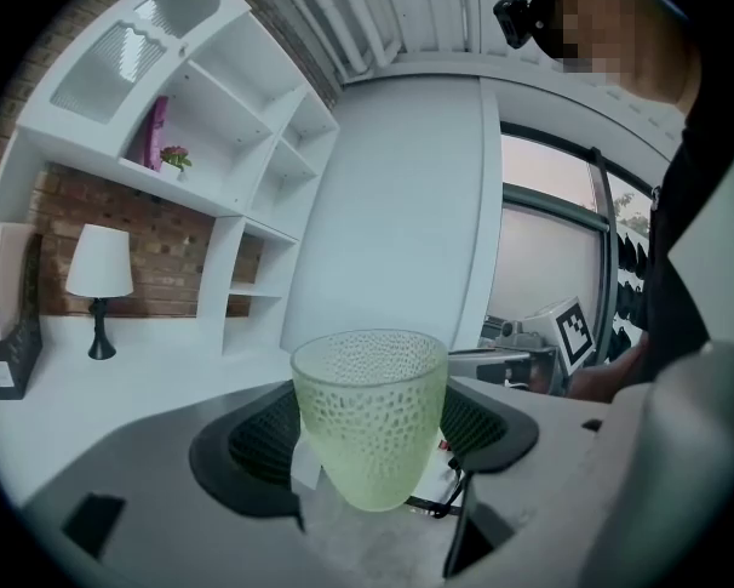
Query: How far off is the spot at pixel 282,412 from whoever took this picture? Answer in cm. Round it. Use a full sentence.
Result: In camera coordinates, the spot at pixel 282,412 has a depth of 6 cm.
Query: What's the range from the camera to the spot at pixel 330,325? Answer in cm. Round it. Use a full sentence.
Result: The distance from the camera to the spot at pixel 330,325 is 86 cm.
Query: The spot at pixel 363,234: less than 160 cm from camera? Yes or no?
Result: Yes.
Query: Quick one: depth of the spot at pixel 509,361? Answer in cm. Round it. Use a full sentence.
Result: The spot at pixel 509,361 sits 14 cm from the camera.
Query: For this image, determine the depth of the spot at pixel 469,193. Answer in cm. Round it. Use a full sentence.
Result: The range from the camera to the spot at pixel 469,193 is 70 cm.
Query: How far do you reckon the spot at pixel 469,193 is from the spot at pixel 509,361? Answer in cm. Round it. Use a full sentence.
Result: Between the spot at pixel 469,193 and the spot at pixel 509,361, the distance is 83 cm.
